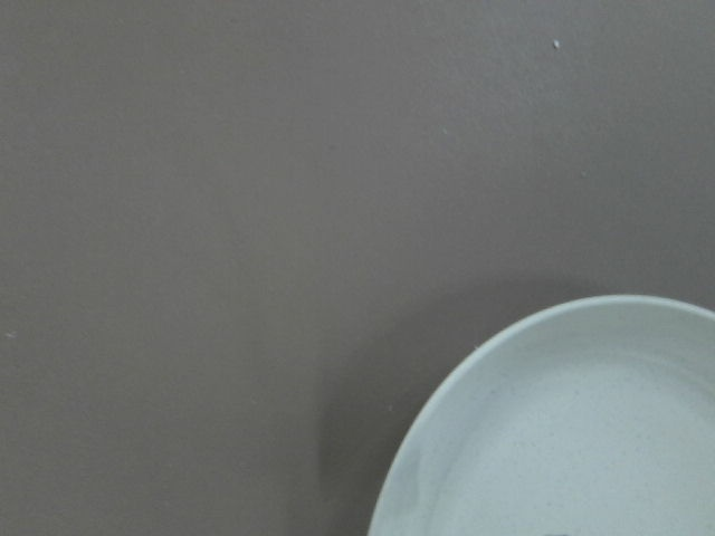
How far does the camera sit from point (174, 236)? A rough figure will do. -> 20cm
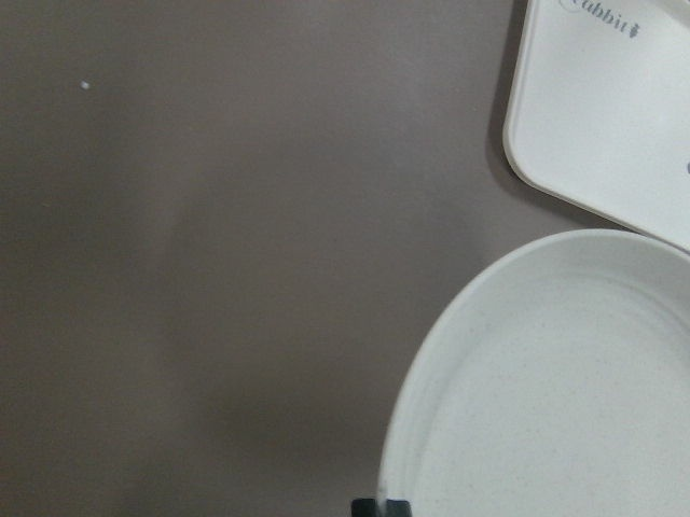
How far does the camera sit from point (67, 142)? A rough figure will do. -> 25cm
